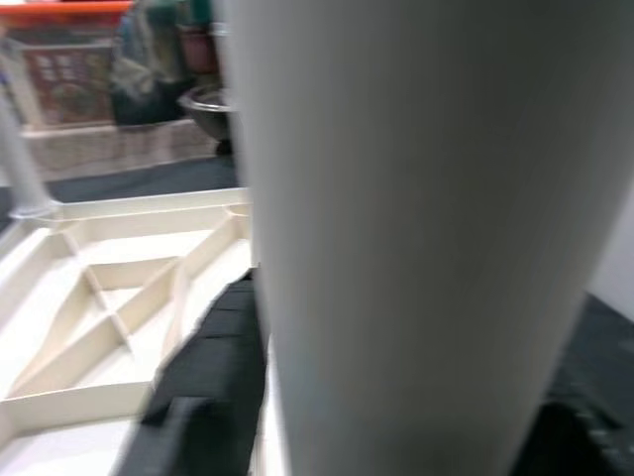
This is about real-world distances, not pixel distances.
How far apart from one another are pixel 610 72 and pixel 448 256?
0.079 ft

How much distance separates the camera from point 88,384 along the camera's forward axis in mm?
300

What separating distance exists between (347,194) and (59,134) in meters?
1.054

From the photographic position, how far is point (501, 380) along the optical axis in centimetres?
5.8

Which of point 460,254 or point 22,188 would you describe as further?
point 22,188

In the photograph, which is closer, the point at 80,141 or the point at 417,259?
the point at 417,259

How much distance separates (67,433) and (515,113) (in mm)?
341

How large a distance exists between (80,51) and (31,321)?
73.5cm

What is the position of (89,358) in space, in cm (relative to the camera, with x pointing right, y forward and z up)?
(-18.0, 31.5, -10.0)

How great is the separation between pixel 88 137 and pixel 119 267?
66.5 cm

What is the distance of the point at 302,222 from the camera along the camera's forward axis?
5.1 cm

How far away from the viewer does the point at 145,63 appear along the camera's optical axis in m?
0.914

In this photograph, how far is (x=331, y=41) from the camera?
0.040 m

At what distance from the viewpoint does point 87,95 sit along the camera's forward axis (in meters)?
0.910

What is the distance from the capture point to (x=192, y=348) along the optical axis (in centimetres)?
7.5

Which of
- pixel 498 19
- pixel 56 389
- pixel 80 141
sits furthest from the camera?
pixel 80 141

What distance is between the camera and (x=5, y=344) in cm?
34.4

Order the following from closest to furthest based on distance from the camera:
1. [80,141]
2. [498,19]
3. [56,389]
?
[498,19]
[56,389]
[80,141]

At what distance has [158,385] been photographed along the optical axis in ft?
0.227

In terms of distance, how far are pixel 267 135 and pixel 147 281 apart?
389 millimetres

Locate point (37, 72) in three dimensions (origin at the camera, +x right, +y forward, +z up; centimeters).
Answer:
(-61.1, 87.1, 34.7)

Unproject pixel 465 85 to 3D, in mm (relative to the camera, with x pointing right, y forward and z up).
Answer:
(15, 39, 14)

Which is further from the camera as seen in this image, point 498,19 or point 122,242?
point 122,242
